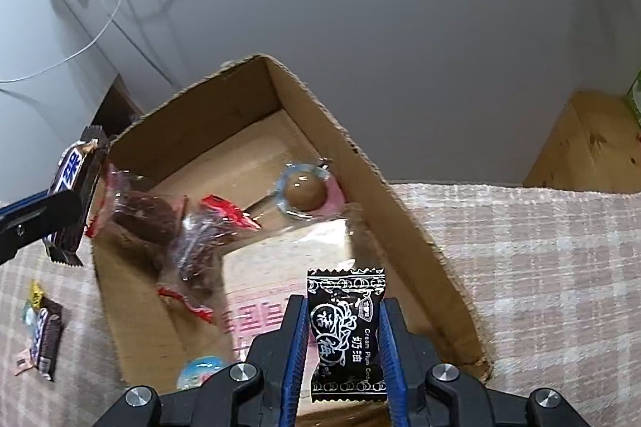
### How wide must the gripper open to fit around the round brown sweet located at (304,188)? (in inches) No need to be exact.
1 in.

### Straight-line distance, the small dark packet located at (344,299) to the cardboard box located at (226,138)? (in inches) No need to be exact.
8 in.

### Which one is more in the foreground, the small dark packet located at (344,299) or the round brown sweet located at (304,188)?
The small dark packet.

